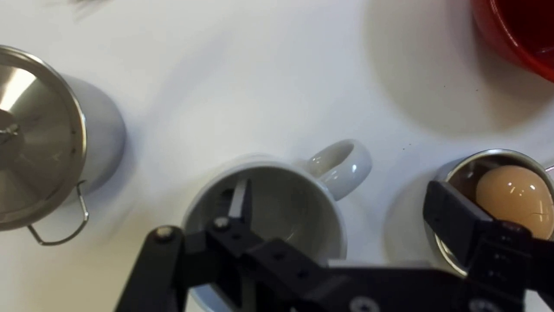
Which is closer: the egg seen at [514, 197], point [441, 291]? point [441, 291]
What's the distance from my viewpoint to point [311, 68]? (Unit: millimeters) 247
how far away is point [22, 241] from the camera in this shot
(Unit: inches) 9.7
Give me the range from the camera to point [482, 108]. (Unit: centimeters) 25.2
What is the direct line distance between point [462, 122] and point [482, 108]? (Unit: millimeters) 20
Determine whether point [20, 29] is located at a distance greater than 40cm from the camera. nope
